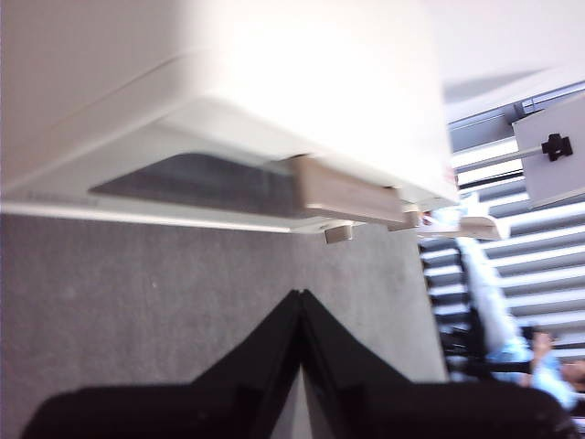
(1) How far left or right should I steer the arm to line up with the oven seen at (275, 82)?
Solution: 10 millimetres left.
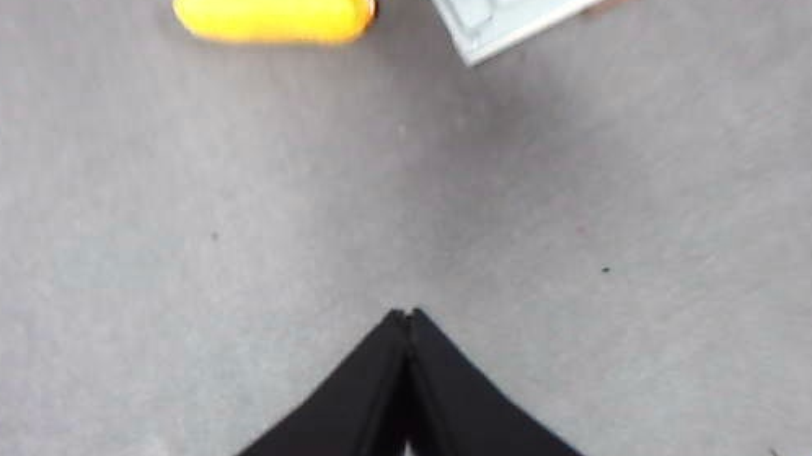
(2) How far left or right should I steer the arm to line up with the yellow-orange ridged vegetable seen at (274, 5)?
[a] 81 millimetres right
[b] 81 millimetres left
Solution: [b] 81 millimetres left
